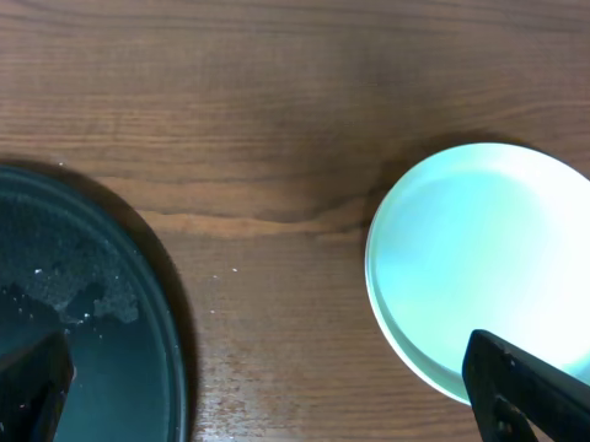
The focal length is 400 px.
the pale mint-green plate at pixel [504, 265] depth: 12.4 inches
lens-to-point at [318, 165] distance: 13.1 inches
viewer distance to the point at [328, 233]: 12.5 inches
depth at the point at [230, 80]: 13.7 inches
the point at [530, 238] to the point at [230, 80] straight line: 10.9 inches
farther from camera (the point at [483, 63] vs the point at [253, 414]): the point at [483, 63]
